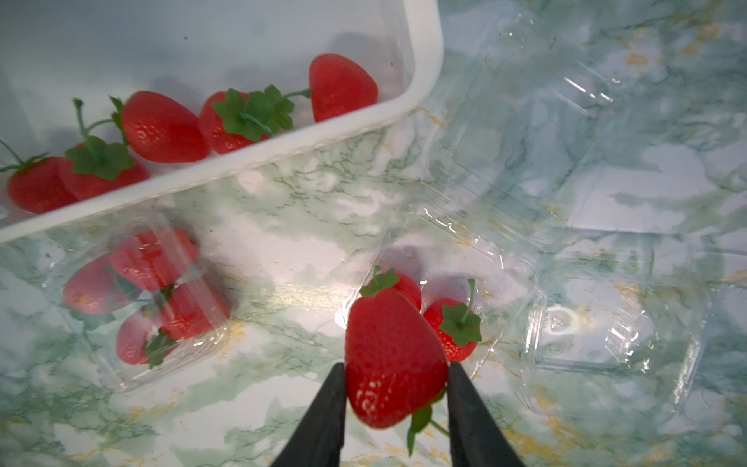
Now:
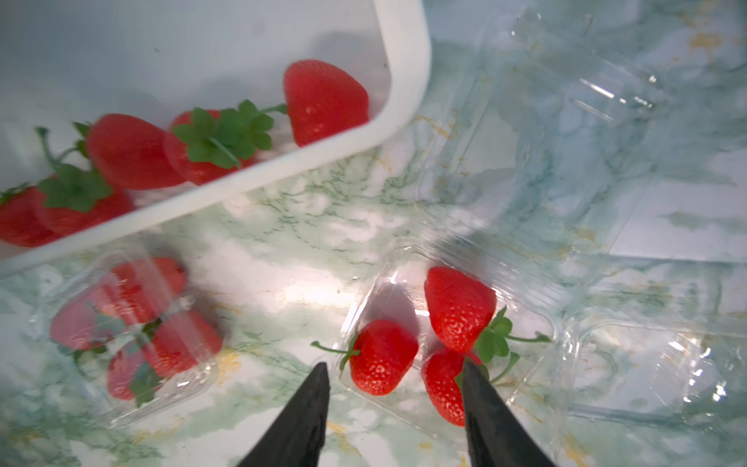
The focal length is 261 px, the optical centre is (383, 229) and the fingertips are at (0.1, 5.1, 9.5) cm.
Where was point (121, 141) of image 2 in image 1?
[153, 115]
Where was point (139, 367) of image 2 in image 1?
[152, 330]
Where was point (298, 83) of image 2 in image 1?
[323, 72]
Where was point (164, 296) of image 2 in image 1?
[182, 262]
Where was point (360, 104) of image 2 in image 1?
[372, 93]
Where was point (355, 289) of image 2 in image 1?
[358, 259]
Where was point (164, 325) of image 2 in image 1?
[181, 289]
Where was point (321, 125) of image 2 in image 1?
[342, 107]
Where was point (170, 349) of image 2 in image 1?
[186, 311]
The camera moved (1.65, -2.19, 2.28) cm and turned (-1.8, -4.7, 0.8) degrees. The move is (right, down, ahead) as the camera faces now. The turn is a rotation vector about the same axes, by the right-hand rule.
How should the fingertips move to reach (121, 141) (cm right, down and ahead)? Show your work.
Match in image 1: (153, 115)
Lens distortion: small
With the camera's turn undone = (153, 115) rotated by (1.8, 4.7, -0.8) degrees = (184, 116)
Shift in x = 184 − 121 = 63 px
Pixels from centre = 184 − 383 = -199 px
Depth = (focal length × move right − pixels from centre × move ahead) / shift = (261 × 1.65 − (-199) × 2.28) / 63 = (430.65 − (-453.72)) / 63 = 884.37 / 63 = 14.0 cm
Right of the camera ≈ -14.2 cm
Down from the camera ≈ -4.4 cm
From the fingertips = (right, down, depth) − fingertips = (-14.2, -4.4, 14.0) − (0.1, 5.1, 9.5) = (-14.3, -9.5, 4.5) cm
Between the fingers? no
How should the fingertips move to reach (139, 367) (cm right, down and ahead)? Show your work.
Match in image 1: (152, 330)
Lens distortion: small
With the camera's turn undone = (152, 330) rotated by (1.8, 4.7, -0.8) degrees = (191, 317)
Shift in x = 191 − 139 = 52 px
Pixels from centre = 191 − 383 = -192 px
Depth = (focal length × move right − pixels from centre × move ahead) / shift = (261 × 1.65 − (-192) × 2.28) / 52 = (430.65 − (-437.76)) / 52 = 868.41 / 52 = 16.7 cm
Right of the camera ≈ -15.8 cm
Down from the camera ≈ 8.2 cm
From the fingertips = (right, down, depth) − fingertips = (-15.8, 8.2, 16.7) − (0.1, 5.1, 9.5) = (-15.9, 3.1, 7.2) cm
Between the fingers? no
